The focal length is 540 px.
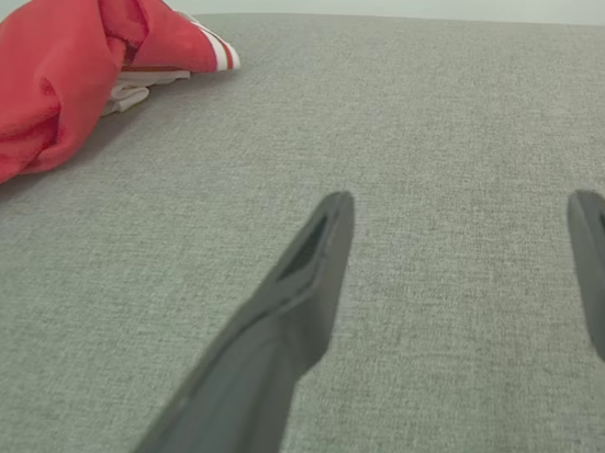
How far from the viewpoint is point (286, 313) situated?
0.277 ft

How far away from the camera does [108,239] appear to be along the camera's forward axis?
265 mm

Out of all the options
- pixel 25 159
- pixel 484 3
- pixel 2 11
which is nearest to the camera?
pixel 25 159

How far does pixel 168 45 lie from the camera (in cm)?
33.5

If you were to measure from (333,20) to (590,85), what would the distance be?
229mm

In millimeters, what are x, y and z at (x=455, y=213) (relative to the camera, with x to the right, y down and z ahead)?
(67, -6, 230)

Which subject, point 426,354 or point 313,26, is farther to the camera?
point 313,26

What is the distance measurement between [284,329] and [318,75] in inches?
11.47

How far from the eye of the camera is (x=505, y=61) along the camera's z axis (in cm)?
33.2

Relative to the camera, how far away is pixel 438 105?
296 millimetres

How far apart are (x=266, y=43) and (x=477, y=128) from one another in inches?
8.02

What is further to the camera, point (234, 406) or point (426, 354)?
point (426, 354)

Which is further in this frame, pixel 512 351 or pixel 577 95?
pixel 577 95

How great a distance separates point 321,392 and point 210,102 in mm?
213

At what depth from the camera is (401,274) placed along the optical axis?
0.702 feet

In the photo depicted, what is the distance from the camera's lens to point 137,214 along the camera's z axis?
274 mm

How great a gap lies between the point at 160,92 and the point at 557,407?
305 millimetres

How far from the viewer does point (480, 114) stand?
28.2 cm

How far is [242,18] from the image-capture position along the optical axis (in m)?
0.481

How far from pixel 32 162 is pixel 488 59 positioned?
26.9cm

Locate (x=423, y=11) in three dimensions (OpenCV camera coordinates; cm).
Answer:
(12.9, -24.1, 56.5)

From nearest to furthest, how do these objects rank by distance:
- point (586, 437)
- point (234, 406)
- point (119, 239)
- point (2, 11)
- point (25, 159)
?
point (234, 406) < point (586, 437) < point (119, 239) < point (25, 159) < point (2, 11)

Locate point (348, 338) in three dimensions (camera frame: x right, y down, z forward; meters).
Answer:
(0.017, 0.041, 0.201)
